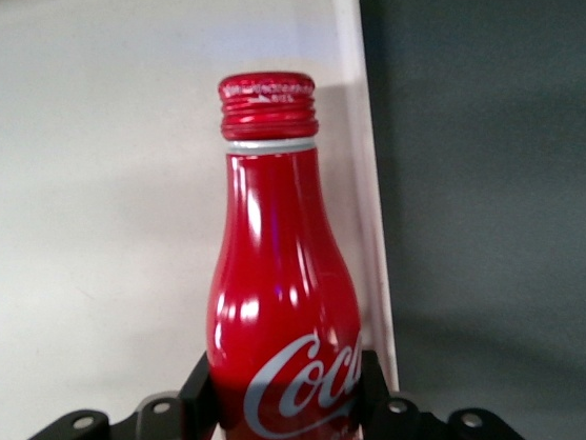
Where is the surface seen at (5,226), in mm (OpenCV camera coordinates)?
(-138, 3, 200)

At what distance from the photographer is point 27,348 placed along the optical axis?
8.43 inches

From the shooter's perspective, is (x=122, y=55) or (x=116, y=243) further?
(x=116, y=243)

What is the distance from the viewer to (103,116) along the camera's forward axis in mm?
174

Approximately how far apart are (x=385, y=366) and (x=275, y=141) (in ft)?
0.369

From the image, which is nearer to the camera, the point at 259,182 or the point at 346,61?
the point at 259,182

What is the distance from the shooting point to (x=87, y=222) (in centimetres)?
18.8

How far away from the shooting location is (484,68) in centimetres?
13.8

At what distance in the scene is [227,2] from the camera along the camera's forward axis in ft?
0.502

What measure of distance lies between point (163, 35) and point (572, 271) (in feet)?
0.589

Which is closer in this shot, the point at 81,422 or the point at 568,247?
the point at 81,422

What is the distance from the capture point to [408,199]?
0.503 feet

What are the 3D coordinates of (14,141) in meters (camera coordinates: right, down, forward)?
(-0.125, -0.035, 0.188)

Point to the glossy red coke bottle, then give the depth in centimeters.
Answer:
(281,325), 11.0 centimeters

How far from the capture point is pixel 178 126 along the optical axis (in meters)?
0.168

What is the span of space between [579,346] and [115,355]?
0.206 m

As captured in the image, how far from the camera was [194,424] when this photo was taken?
4.47 inches

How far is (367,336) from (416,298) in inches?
1.06
